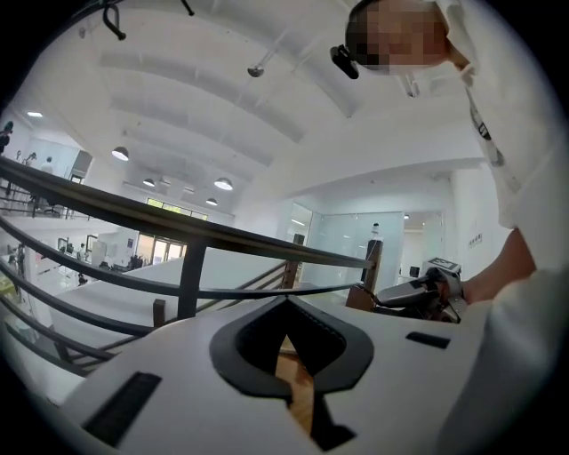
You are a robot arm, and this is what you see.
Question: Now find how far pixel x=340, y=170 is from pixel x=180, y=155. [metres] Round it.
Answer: Roughly 5.15 m in a straight line.

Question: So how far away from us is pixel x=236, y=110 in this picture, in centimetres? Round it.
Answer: Close to 238 cm.

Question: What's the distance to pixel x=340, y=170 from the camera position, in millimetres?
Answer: The depth is 1990 mm.

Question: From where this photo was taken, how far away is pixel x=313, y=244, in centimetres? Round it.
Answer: Maybe 447 cm.

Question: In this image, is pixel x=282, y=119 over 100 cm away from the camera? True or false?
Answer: true

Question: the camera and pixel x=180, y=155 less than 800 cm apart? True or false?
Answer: true

